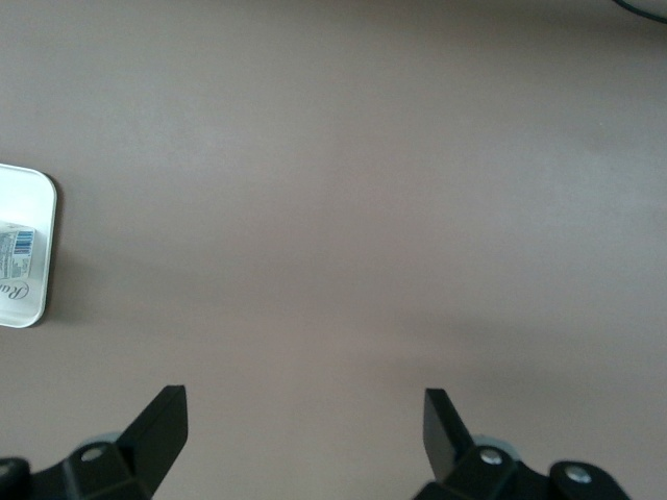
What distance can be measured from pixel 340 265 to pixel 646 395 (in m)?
0.48

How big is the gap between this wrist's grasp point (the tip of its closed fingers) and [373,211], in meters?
0.41

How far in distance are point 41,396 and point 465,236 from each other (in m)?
0.65

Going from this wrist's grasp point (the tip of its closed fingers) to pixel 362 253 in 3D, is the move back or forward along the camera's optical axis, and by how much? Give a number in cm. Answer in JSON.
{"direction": "forward", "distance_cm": 39.5}

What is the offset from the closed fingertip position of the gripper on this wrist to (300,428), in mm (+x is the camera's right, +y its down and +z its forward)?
(-41, 198, 420)

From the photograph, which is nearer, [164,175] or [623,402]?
[164,175]

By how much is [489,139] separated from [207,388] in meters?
0.53

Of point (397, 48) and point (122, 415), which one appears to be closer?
point (397, 48)

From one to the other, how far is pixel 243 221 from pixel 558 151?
44.1cm

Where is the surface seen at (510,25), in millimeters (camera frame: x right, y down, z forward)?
(231, -301, 530)

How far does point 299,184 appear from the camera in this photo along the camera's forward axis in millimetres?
549

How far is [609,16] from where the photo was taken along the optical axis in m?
0.53

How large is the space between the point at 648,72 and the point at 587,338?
14.63 inches

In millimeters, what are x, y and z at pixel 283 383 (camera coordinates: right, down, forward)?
(-75, 190, 577)

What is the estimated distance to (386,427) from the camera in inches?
23.01

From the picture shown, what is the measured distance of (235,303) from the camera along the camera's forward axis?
56.5 cm

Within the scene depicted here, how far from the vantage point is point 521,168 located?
54.9cm

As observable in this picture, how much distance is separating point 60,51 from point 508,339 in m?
0.73

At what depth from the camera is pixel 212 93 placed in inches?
21.13

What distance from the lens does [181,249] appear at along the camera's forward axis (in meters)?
0.56

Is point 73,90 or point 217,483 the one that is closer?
point 73,90

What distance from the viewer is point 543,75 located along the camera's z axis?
53.7 centimetres

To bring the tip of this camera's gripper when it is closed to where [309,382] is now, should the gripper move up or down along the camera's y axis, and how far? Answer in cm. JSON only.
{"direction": "down", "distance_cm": 12.8}

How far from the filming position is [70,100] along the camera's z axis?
1.760 ft

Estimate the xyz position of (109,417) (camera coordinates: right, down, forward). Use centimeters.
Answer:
(-32.9, 24.1, 58.1)
